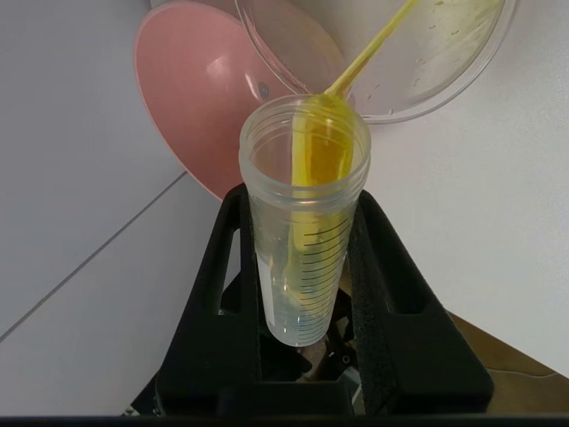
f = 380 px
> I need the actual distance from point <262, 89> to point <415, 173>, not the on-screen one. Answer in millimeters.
126 mm
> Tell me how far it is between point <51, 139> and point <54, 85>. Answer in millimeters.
41 mm
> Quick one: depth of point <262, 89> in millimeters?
279 mm
